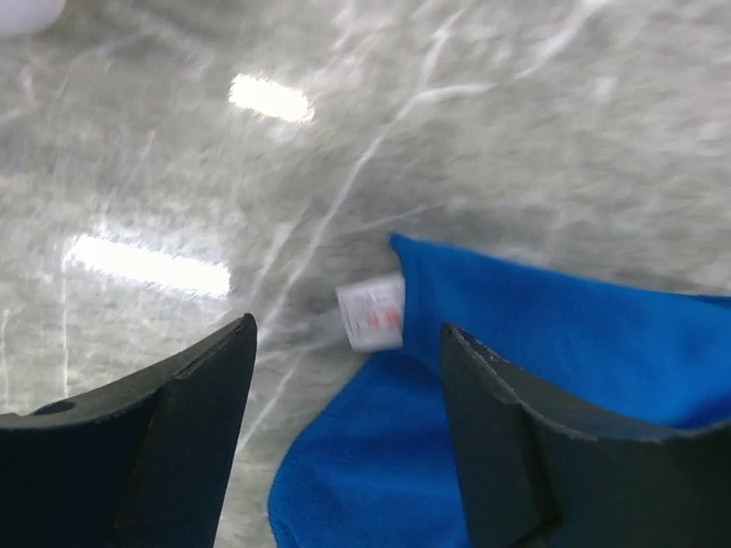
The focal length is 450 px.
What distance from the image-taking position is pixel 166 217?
172 millimetres

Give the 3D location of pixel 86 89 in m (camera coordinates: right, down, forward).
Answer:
(-0.099, -0.067, 0.158)

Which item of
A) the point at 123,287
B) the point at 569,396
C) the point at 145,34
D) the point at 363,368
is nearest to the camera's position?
the point at 569,396

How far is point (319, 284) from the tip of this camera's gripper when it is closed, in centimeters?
4.2

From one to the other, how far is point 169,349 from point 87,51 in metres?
0.115

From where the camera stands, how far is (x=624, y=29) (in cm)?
17.4

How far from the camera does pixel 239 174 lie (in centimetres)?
17.1

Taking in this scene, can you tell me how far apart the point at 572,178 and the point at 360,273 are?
0.098 meters

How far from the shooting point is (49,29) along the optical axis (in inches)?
5.97

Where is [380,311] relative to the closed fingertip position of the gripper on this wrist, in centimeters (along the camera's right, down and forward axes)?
(1.3, -0.3, 4.3)

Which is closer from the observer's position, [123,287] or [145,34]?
[145,34]

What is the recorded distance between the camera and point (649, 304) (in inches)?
7.86

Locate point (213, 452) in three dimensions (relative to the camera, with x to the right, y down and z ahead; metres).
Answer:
(-0.037, 0.044, 0.110)

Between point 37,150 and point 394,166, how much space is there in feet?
0.434

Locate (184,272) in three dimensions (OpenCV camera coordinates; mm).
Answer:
(-72, -2, 179)

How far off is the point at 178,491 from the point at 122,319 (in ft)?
0.366

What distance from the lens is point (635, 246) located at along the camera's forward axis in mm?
199

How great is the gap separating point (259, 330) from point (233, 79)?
0.323 feet

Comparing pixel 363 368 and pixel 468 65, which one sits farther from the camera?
pixel 363 368

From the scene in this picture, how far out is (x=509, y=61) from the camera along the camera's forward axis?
17.2cm

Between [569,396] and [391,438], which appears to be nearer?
[569,396]

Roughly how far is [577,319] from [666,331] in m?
0.043

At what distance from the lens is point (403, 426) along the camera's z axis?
0.206 meters

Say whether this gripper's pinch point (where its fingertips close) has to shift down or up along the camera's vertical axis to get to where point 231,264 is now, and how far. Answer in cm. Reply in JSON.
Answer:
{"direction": "up", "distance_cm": 2.3}

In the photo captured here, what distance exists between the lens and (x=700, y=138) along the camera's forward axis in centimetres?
19.0

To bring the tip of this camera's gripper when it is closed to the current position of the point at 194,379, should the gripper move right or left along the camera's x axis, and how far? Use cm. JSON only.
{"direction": "left", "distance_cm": 3.1}

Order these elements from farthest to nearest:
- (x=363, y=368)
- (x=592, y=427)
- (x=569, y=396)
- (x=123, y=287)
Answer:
(x=363, y=368)
(x=123, y=287)
(x=569, y=396)
(x=592, y=427)
